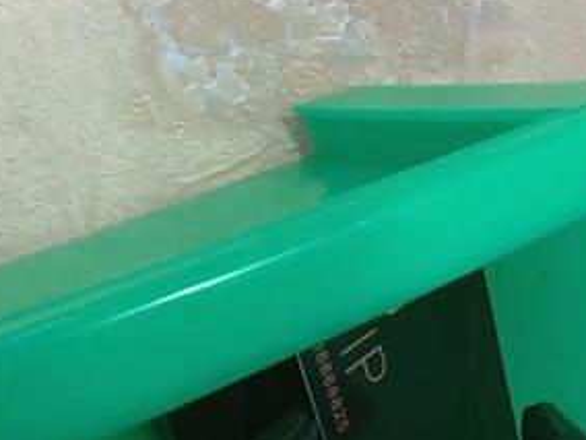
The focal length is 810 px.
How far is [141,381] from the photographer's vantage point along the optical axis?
0.064 meters

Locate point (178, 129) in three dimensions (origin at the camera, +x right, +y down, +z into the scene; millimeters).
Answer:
(-19, -15, 146)

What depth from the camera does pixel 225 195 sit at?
0.143 meters

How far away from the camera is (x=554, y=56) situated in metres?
0.183

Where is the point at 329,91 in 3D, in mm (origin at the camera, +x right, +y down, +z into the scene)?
(7, -24, 158)

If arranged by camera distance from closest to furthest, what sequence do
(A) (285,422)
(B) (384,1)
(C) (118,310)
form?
(C) (118,310) → (A) (285,422) → (B) (384,1)

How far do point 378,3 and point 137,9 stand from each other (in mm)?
46

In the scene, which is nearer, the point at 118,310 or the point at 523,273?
the point at 118,310

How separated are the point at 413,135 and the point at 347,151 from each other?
0.081ft

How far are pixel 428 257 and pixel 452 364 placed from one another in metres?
0.089

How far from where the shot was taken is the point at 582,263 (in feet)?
0.426

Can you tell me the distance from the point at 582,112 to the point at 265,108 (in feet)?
0.258

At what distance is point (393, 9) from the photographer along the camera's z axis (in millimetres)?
163

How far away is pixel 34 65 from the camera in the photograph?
5.31 inches

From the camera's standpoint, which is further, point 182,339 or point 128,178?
point 128,178

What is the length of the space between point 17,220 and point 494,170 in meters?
0.085

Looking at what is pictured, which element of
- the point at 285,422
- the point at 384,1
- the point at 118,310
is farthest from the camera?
the point at 384,1

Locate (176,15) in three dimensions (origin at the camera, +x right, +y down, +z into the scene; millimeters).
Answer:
(-19, -33, 144)

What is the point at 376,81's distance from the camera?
16.3 centimetres

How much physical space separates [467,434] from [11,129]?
3.93 inches

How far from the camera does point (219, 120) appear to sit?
14.9cm

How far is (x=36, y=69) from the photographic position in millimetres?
135

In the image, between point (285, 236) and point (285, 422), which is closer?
point (285, 236)
